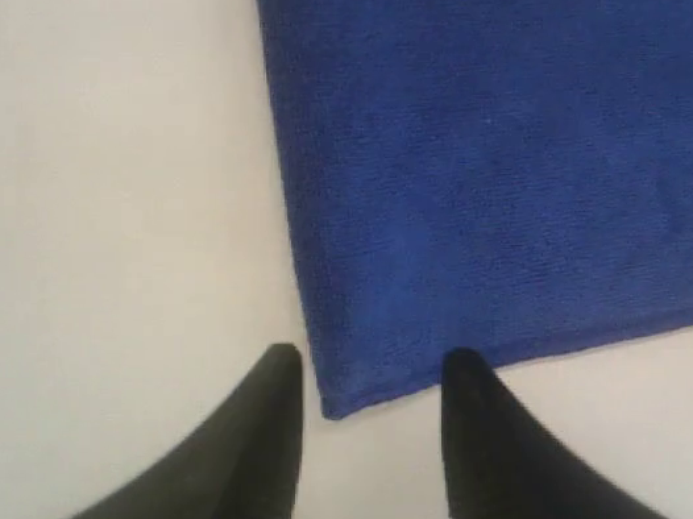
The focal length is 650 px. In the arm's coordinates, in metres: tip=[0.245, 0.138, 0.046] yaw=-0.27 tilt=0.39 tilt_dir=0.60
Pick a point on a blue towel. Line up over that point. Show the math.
Blue towel: pixel (536, 129)
Spot straight below the gripper: (331, 351)
Gap right in the image ≈ 0.053 m
Gap up in the image ≈ 0.054 m
Image right, in the arm's axes = (cos(yaw), sin(yaw)) = (cos(-0.27), sin(-0.27)) = (0.964, -0.267)
Image up, in the arm's axes = (-sin(yaw), cos(yaw)) = (0.267, 0.964)
Move = gap right · image right + gap up · image up = 0.053 · (0.964, -0.267) + 0.054 · (0.267, 0.964) = (0.066, 0.038) m
New position = tip + move = (0.245, 0.138) + (0.066, 0.038) = (0.311, 0.176) m
Distance to move = √(0.066² + 0.038²) = 0.076 m
Already lined up (within 0.02 m)? 0.076 ≥ 0.02, so no
